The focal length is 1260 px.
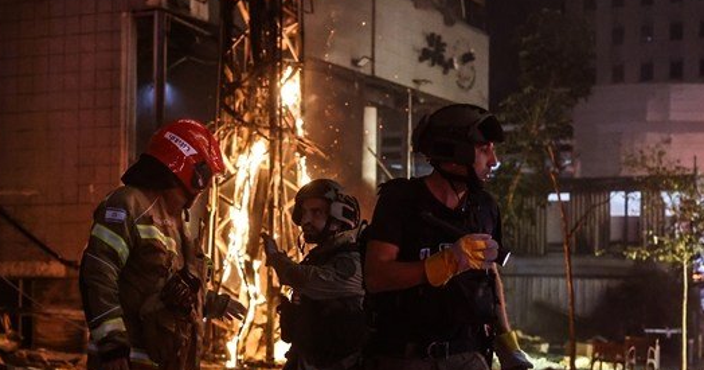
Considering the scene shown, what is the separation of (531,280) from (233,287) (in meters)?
26.4

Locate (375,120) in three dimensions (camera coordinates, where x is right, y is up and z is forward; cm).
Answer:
(46, 132, 2608)

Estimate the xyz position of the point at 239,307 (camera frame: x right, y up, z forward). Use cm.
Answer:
(-54, -59, 608)

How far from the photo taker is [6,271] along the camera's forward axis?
64.2 ft

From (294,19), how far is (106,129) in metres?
3.84

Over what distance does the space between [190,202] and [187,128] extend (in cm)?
39

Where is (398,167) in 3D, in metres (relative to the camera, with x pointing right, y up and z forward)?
(0.98, 0.37, 27.51)

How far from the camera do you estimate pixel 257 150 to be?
55.8 feet

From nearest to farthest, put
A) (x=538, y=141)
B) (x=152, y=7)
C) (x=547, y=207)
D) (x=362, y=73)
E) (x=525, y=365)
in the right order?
1. (x=525, y=365)
2. (x=152, y=7)
3. (x=362, y=73)
4. (x=538, y=141)
5. (x=547, y=207)

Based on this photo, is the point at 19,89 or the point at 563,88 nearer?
the point at 19,89

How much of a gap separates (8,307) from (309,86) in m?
6.95

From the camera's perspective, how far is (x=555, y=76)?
41626mm

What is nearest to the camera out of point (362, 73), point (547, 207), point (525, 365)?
point (525, 365)

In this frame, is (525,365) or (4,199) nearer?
(525,365)

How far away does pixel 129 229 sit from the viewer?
5786 mm

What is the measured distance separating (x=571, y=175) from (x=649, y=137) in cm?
1228

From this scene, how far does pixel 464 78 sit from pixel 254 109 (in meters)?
12.7

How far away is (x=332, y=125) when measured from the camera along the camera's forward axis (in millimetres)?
24845

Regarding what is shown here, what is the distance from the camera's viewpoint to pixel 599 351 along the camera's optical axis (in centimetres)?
2396

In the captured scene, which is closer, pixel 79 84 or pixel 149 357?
pixel 149 357

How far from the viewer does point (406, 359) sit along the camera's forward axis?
211 inches

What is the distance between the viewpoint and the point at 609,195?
4326cm

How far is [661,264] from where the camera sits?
128 ft
